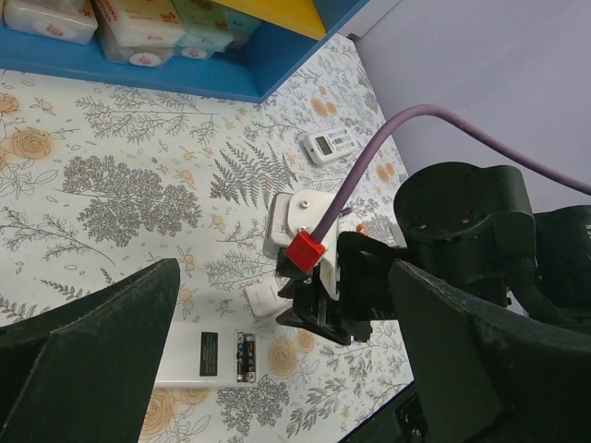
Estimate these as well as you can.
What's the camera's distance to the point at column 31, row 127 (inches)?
12.0 inches
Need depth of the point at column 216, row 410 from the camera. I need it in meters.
0.320 meters
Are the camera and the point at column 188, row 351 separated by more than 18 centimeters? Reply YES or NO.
YES
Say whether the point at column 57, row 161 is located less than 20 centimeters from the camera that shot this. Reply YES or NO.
NO
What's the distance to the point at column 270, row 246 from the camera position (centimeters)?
22.6 centimeters
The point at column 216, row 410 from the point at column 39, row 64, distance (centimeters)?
34.5 centimeters
